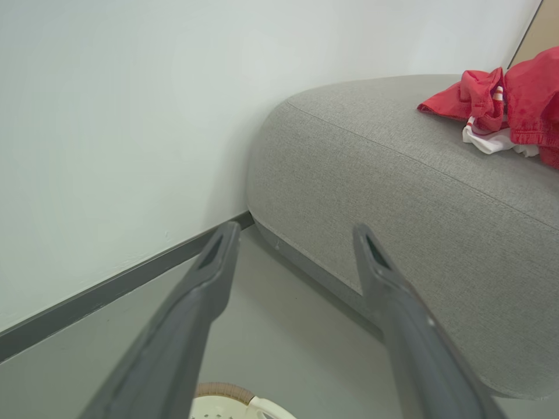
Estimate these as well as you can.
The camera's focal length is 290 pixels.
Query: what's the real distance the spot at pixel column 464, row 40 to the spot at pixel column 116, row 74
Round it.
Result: approx. 124cm
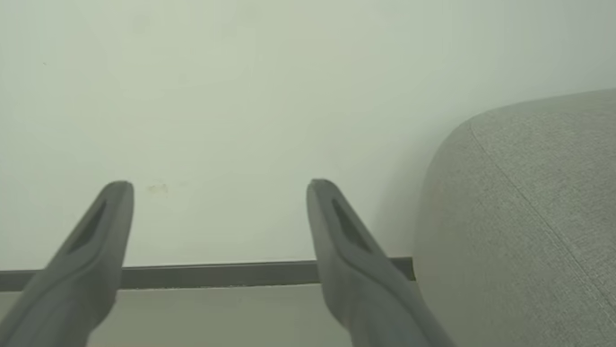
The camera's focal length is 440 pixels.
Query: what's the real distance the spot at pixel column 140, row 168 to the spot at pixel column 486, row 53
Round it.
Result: approx. 48cm
